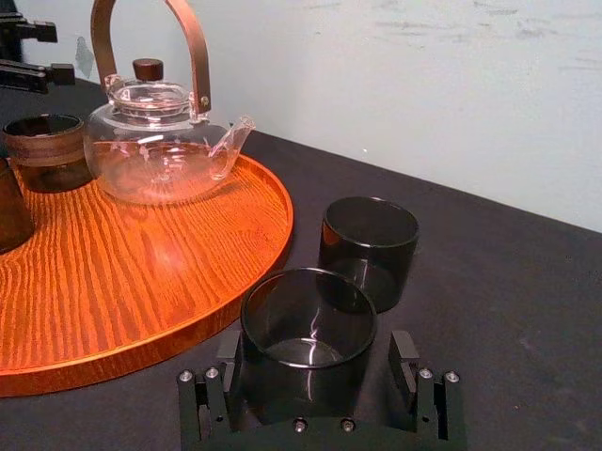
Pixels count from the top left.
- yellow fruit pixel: not in the image
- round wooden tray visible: yes
